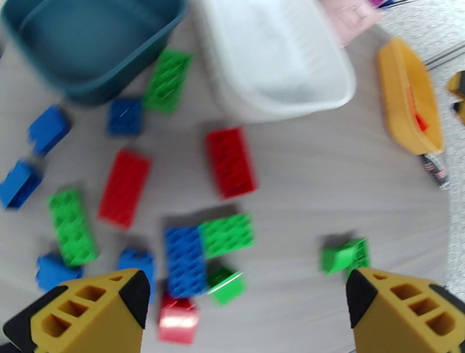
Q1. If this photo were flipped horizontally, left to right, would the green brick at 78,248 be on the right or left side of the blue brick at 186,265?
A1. right

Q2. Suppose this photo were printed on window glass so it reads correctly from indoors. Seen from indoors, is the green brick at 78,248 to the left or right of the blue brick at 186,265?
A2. left

